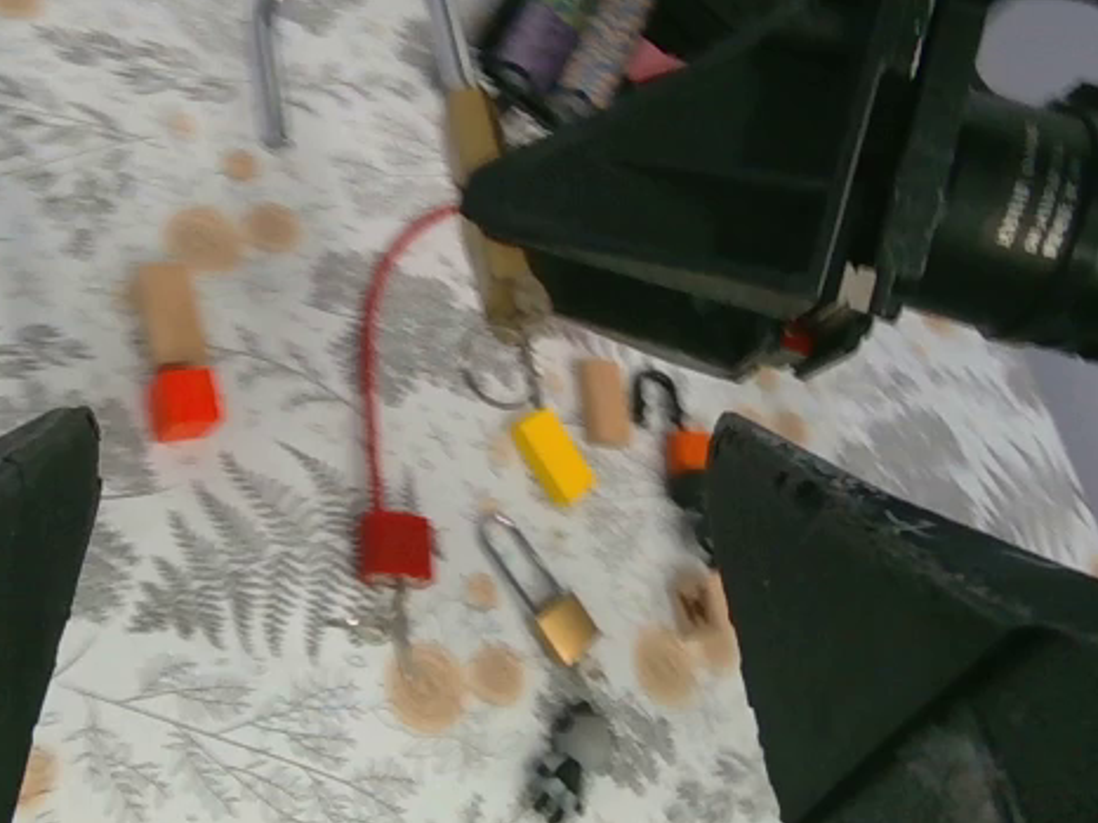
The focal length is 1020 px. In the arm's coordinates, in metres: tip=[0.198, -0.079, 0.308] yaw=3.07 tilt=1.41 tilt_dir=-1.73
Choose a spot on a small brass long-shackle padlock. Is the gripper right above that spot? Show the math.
Small brass long-shackle padlock: pixel (559, 614)
Going straight down, the gripper lands at: (16, 699)
Offset right in the image: about 0.248 m
Offset up in the image: about 0.056 m
Image right, in the arm's axes = (cos(yaw), sin(yaw)) = (cos(3.07), sin(3.07)) = (-0.997, 0.072)
Image up, in the arm's axes = (-sin(yaw), cos(yaw)) = (-0.072, -0.997)
Move = offset right * image right + offset up * image up = 0.248 * (-0.997, 0.072) + 0.056 * (-0.072, -0.997) = (-0.251, -0.038) m
New position = tip + move = (0.198, -0.079) + (-0.251, -0.038) = (-0.053, -0.117) m
Distance to move = sqrt((-0.251)^2 + (-0.038)^2) = 0.254 m
Lined up (within 0.02 m)? 0.254 >= 0.02, so no
